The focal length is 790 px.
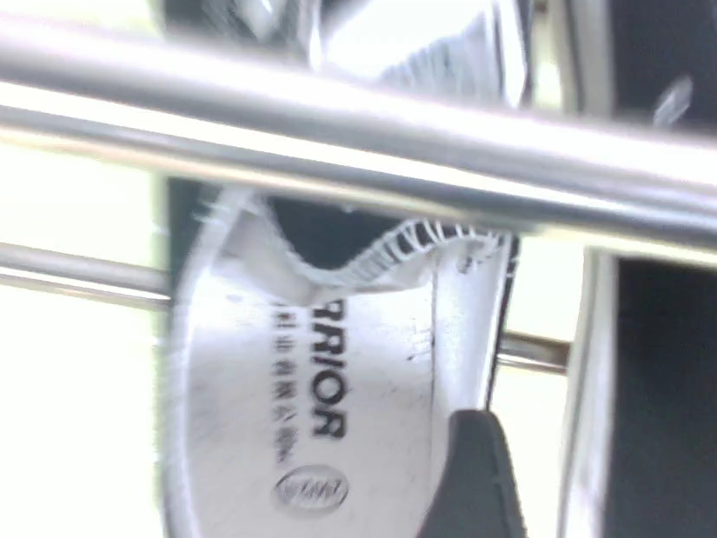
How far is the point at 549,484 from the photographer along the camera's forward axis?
0.916ft

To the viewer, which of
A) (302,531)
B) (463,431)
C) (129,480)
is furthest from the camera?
(129,480)

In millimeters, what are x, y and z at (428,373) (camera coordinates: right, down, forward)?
(19, 28, 207)

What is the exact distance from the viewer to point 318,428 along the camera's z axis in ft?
0.672

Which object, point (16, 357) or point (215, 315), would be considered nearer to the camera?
point (215, 315)

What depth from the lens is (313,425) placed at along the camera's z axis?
20.5 centimetres

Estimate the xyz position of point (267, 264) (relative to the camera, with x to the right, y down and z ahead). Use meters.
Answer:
(-0.024, -0.001, 0.203)

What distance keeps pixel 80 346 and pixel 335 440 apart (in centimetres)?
12.8

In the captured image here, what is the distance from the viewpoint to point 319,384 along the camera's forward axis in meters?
0.205

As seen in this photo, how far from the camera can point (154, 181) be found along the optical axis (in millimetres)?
296

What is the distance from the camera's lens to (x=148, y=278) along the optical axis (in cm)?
29.2

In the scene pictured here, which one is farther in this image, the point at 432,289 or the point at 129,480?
the point at 129,480

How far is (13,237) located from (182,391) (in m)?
0.129

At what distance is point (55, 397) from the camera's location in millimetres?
286

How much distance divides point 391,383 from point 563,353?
0.103 metres

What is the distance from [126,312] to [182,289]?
0.305 ft

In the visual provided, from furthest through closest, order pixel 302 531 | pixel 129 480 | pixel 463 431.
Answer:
1. pixel 129 480
2. pixel 302 531
3. pixel 463 431

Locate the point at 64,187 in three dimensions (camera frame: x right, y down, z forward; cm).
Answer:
(-10.9, -3.0, 29.6)

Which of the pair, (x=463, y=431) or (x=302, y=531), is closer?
(x=463, y=431)

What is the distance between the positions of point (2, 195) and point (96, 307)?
0.055 meters

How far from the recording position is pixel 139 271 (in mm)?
292

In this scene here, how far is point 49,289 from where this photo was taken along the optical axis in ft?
0.955
